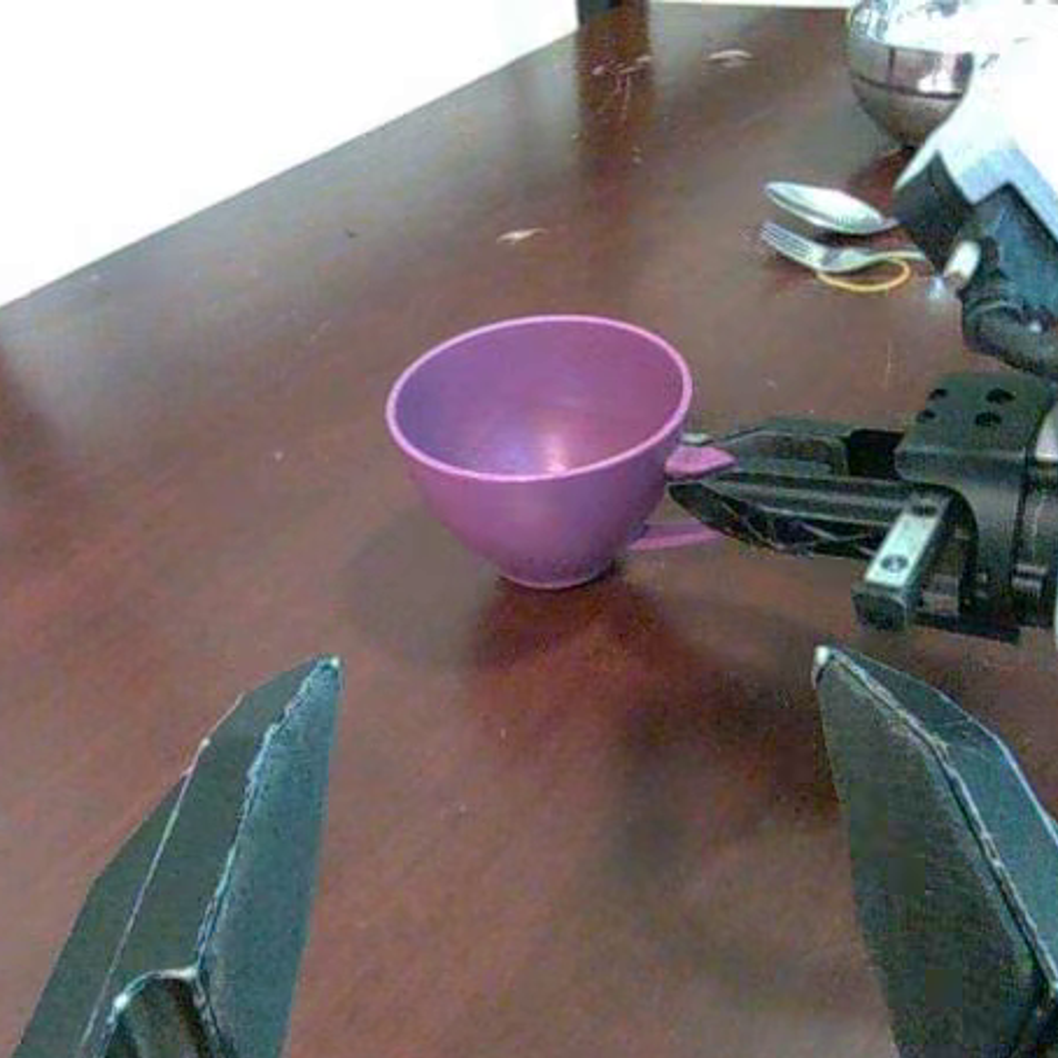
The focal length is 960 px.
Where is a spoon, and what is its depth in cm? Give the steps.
Position in the image: (837, 210)
Opposite edges: (765, 188), (889, 229)
Apparent span = √((889 - 765)² + (229 - 188)²) = 131 px
Physical span ≈ 7.2 cm
Depth = focal length · physical span / apparent span = 960 · 7.2 / 131 = 52.8 cm
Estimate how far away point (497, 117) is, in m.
0.761
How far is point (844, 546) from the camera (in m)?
0.269
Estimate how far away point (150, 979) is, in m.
0.067
